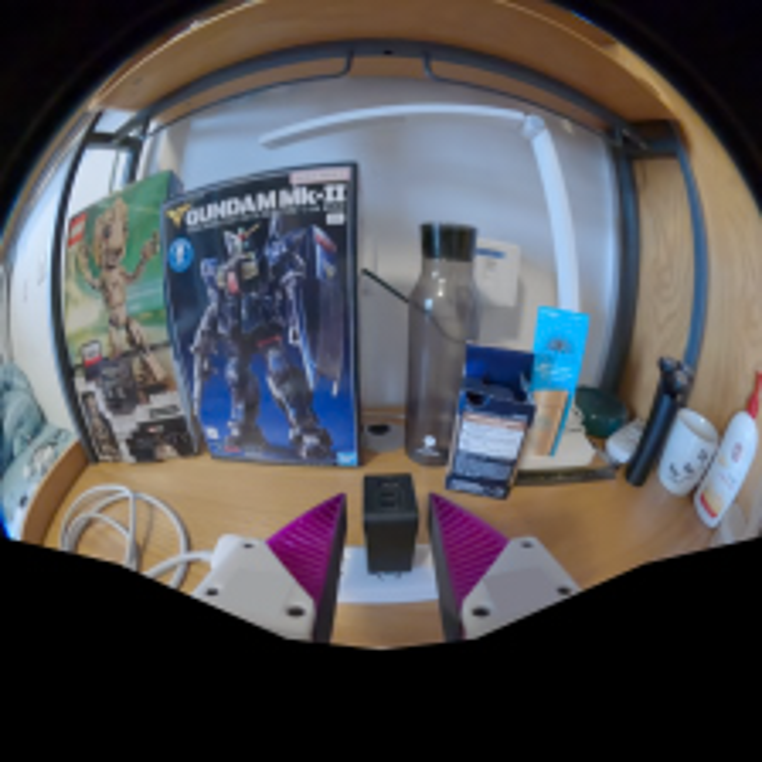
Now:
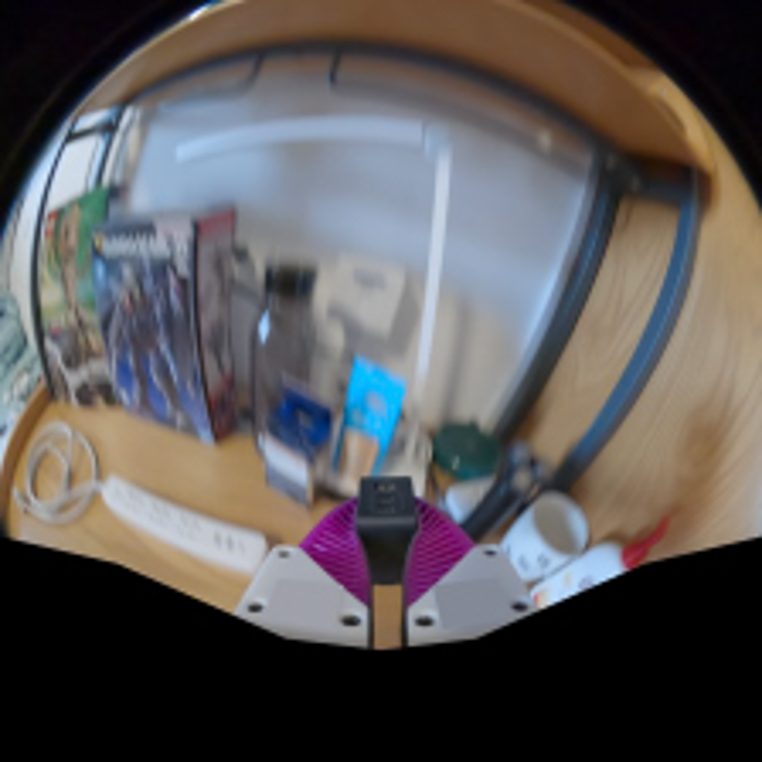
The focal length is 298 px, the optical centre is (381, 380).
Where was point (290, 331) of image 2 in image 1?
[464, 292]
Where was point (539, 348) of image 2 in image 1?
[620, 302]
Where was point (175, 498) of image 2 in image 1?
hidden
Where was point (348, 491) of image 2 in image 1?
[532, 468]
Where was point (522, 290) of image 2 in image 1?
[593, 254]
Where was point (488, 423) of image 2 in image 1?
[593, 390]
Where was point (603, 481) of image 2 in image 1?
[709, 381]
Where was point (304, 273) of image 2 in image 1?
[470, 229]
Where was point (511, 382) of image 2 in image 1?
[605, 342]
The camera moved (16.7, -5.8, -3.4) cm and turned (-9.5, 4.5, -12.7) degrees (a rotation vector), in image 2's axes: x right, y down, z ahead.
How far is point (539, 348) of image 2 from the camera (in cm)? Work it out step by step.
In image 1: (620, 302)
Lens distortion: too large to triangulate
Depth by eye ≈ 43.3 cm
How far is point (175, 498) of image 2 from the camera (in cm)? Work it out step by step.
In image 1: hidden, so can't triangulate
Depth by eye ≈ 27.7 cm
